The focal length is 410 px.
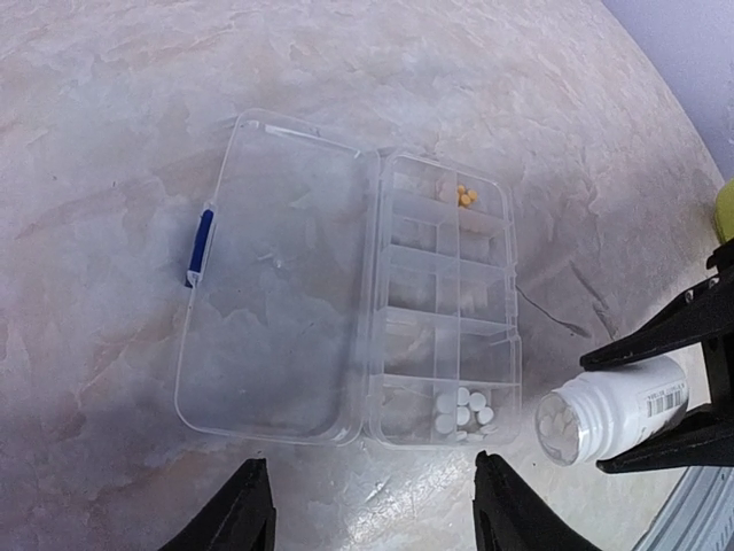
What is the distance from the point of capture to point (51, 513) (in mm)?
99

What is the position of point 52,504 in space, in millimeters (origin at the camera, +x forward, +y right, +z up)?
(100, -117, -84)

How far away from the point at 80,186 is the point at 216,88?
80 millimetres

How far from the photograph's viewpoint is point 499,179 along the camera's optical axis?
0.22m

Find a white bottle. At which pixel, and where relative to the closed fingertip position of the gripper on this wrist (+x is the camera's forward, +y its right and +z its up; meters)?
(614, 408), offset (0.012, 0.076, 0.009)

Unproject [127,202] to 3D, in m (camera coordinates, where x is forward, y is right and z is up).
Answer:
(0.146, -0.099, 0.030)

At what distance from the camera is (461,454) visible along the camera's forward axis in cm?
16.1

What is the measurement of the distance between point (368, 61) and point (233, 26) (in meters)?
0.08

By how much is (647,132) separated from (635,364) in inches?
13.02

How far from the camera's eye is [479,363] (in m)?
0.18

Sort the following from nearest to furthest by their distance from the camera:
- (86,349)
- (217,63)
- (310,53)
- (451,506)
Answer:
1. (86,349)
2. (451,506)
3. (217,63)
4. (310,53)

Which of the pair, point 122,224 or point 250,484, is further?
point 122,224

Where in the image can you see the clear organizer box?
[275, 287]

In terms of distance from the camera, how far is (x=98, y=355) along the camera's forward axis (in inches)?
4.94

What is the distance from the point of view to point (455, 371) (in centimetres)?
17.2

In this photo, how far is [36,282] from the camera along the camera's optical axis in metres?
0.12

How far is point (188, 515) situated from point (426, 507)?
0.09 metres

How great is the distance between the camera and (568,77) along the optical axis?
295 millimetres

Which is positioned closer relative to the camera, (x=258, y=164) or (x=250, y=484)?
(x=250, y=484)
